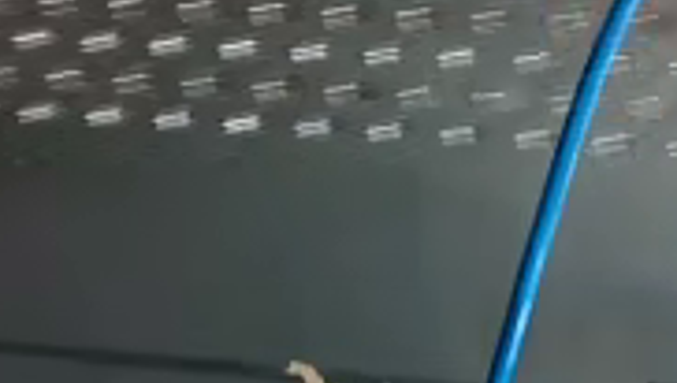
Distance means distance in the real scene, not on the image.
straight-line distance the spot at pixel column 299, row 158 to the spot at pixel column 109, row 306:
2.8 inches
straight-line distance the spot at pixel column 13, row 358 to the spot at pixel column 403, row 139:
5.3 inches
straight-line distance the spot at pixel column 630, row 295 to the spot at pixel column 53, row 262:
6.5 inches
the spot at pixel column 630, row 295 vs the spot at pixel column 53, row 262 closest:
the spot at pixel column 630, row 295
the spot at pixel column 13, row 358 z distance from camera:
13.5 inches
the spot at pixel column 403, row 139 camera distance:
11.8 inches
